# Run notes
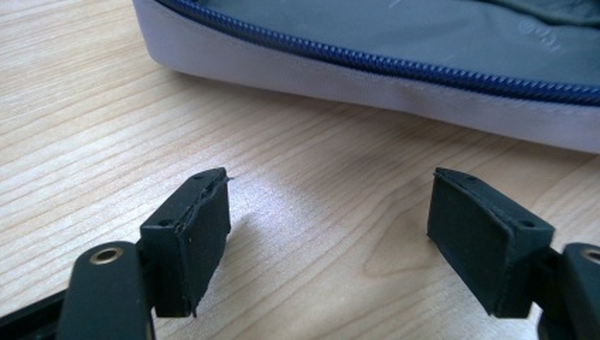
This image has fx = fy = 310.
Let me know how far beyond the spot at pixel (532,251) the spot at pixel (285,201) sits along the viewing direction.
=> Close to 5.3 cm.
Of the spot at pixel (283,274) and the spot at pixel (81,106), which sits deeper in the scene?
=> The spot at pixel (81,106) is further.
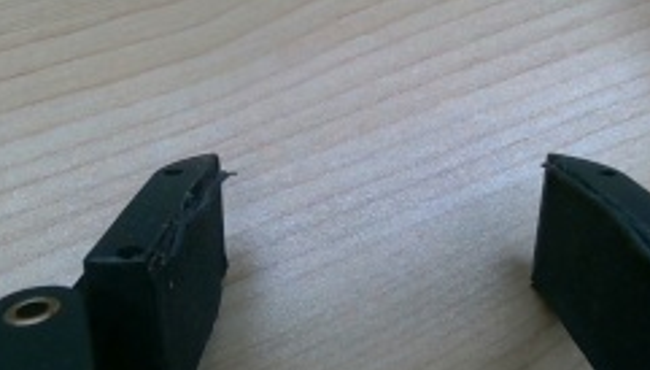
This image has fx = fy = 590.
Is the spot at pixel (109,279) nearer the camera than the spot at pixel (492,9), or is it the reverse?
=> Going with the spot at pixel (109,279).
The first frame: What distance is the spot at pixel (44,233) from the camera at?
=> Its depth is about 11.2 cm.
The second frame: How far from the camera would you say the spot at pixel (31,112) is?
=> Estimated at 12.7 cm.
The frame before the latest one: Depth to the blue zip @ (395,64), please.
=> It's about 9.5 cm away.
